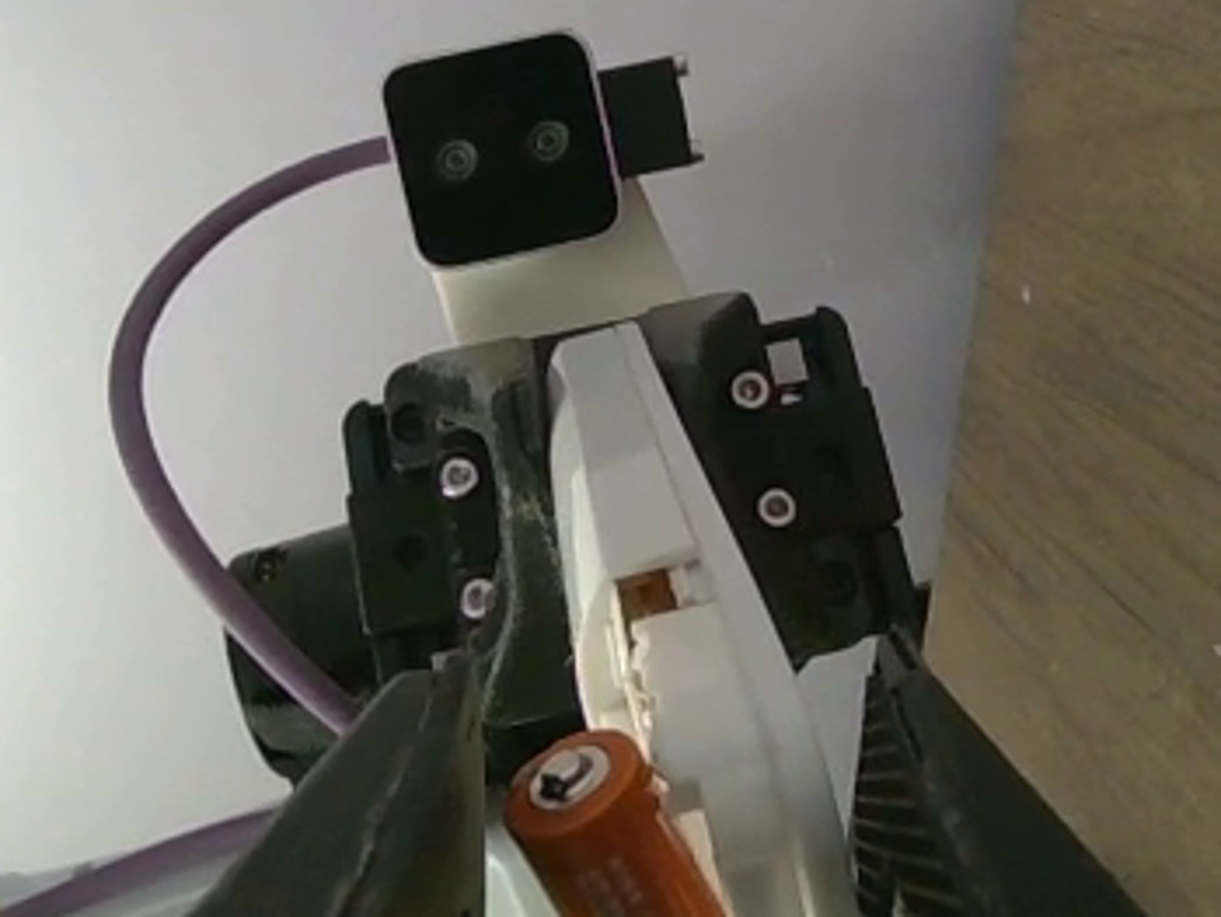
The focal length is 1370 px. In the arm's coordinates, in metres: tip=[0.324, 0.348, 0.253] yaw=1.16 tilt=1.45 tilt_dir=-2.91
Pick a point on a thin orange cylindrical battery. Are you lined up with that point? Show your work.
Thin orange cylindrical battery: pixel (629, 890)
Going straight down, the gripper lands at: (731, 757)
Offset right in the image: about 0.000 m
Offset up in the image: about -0.009 m
Image right, in the arm's axes = (cos(yaw), sin(yaw)) = (cos(1.16), sin(1.16)) = (0.399, 0.917)
Image up, in the arm's axes = (-sin(yaw), cos(yaw)) = (-0.917, 0.399)
Move = offset right * image right + offset up * image up = 0.000 * (0.399, 0.917) + (-0.009) * (-0.917, 0.399) = (0.008, -0.004) m
Target = tip + move = (0.324, 0.348) + (0.008, -0.004) = (0.332, 0.344) m
Distance to move = sqrt(0.008^2 + (-0.004)^2) = 0.009 m
Lined up (within 0.02 m)? 0.009 < 0.02, so yes
